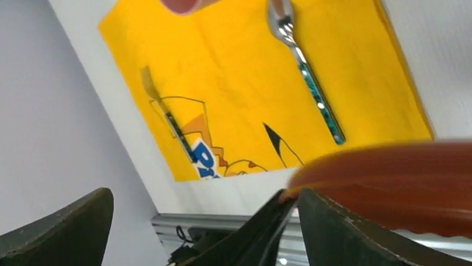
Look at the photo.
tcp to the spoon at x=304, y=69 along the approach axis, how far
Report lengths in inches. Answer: About 10.1 in, forward only.
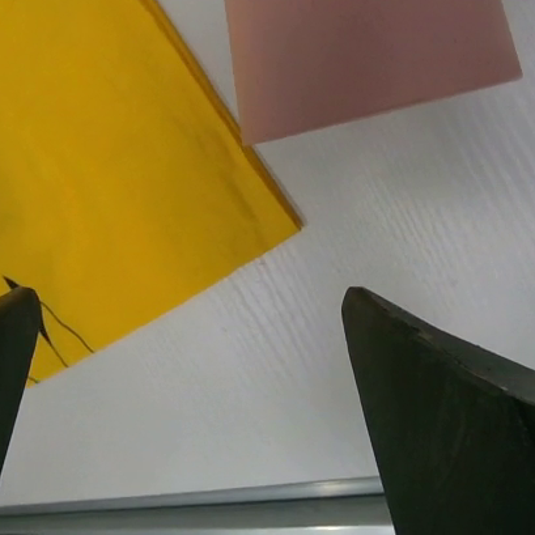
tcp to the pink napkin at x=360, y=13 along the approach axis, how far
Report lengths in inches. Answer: About 4.3 in, forward only.
